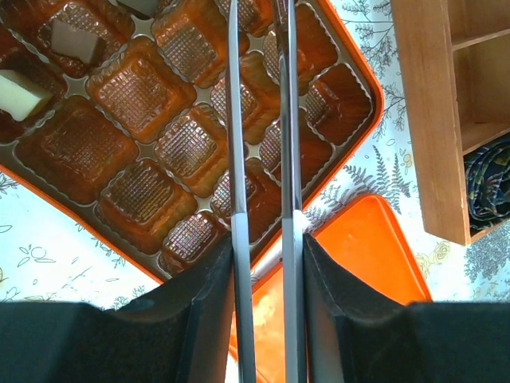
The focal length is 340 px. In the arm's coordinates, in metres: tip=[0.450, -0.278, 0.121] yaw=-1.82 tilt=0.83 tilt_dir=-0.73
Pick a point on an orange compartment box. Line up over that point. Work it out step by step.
Orange compartment box: pixel (119, 152)
Spot straight below the gripper: (220, 210)
Error right in the picture ≈ -0.052 m
Error up in the picture ≈ 0.035 m
Picture right, in the arm's axes = (cos(yaw), sin(yaw)) = (cos(-1.82), sin(-1.82)) = (-0.247, -0.969)
Picture up, in the arm's axes = (-sin(yaw), cos(yaw)) = (0.969, -0.247)
Move = error right * picture right + error up * picture up = -0.052 * (-0.247, -0.969) + 0.035 * (0.969, -0.247) = (0.047, 0.042) m
Goal = tip + move = (0.450, -0.278) + (0.047, 0.042) = (0.497, -0.236) m
Distance to move = sqrt(0.047^2 + 0.042^2) = 0.063 m
Already lined up (within 0.02 m)? 0.063 >= 0.02, so no
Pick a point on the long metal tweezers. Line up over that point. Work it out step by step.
Long metal tweezers: pixel (233, 103)
Spot straight below the gripper: (220, 210)
Error right in the picture ≈ -0.014 m, ignoring height (the point only appears right of the landing spot because of the viewpoint)
Error up in the picture ≈ 0.056 m
Picture right, in the arm's axes = (cos(yaw), sin(yaw)) = (cos(-1.82), sin(-1.82)) = (-0.247, -0.969)
Picture up, in the arm's axes = (-sin(yaw), cos(yaw)) = (0.969, -0.247)
Move = error right * picture right + error up * picture up = -0.014 * (-0.247, -0.969) + 0.056 * (0.969, -0.247) = (0.058, 0.000) m
Goal = tip + move = (0.450, -0.278) + (0.058, 0.000) = (0.508, -0.278) m
Distance to move = sqrt(0.058^2 + 0.000^2) = 0.058 m
Already lined up (within 0.02 m)? 0.058 >= 0.02, so no
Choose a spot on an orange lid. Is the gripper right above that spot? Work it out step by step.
Orange lid: pixel (362, 233)
Spot straight below the gripper: (220, 210)
Error right in the picture ≈ 0.148 m
Error up in the picture ≈ -0.042 m
Picture right, in the arm's axes = (cos(yaw), sin(yaw)) = (cos(-1.82), sin(-1.82)) = (-0.247, -0.969)
Picture up, in the arm's axes = (-sin(yaw), cos(yaw)) = (0.969, -0.247)
Move = error right * picture right + error up * picture up = 0.148 * (-0.247, -0.969) + (-0.042) * (0.969, -0.247) = (-0.077, -0.133) m
Goal = tip + move = (0.450, -0.278) + (-0.077, -0.133) = (0.373, -0.411) m
Distance to move = sqrt((-0.077)^2 + (-0.133)^2) = 0.154 m
Lined up (within 0.02 m)? 0.154 >= 0.02, so no
